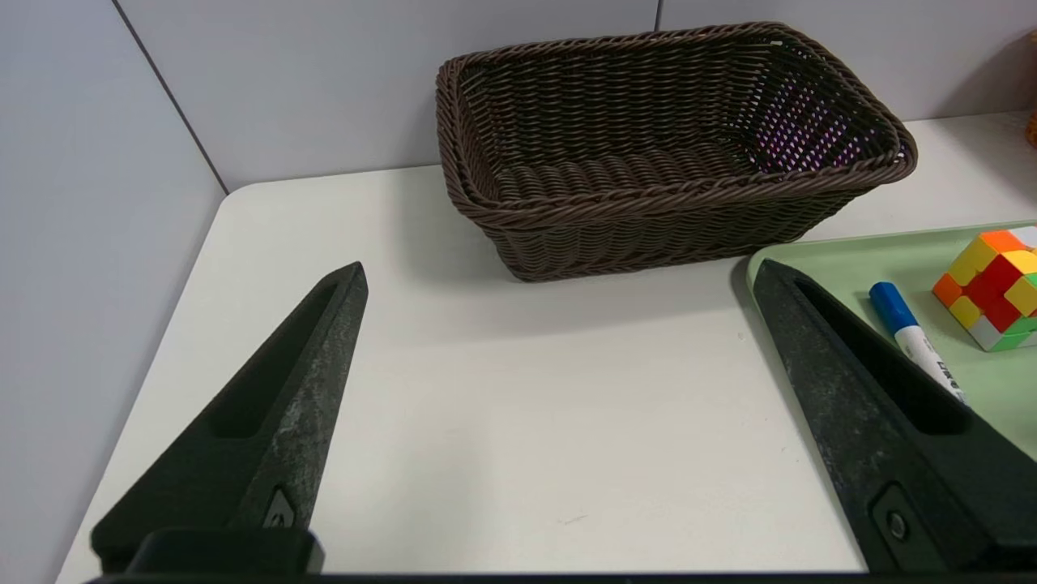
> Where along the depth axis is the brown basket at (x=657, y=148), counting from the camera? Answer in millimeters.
around 477 millimeters
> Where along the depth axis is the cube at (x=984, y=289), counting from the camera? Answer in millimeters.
around 327 millimeters
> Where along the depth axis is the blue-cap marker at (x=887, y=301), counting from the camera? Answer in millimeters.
around 346 millimeters
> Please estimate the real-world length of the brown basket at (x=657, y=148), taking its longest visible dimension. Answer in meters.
around 0.295 meters
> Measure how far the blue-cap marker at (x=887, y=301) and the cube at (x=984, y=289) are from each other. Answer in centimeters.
around 5.2 centimeters
